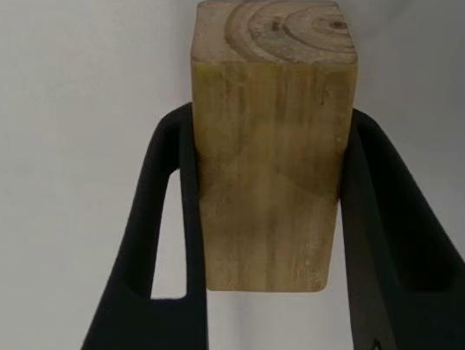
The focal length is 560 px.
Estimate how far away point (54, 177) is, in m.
0.166
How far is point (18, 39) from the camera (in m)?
0.144
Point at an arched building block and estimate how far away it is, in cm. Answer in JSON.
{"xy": [274, 147], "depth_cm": 10.7}
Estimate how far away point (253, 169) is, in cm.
10.9
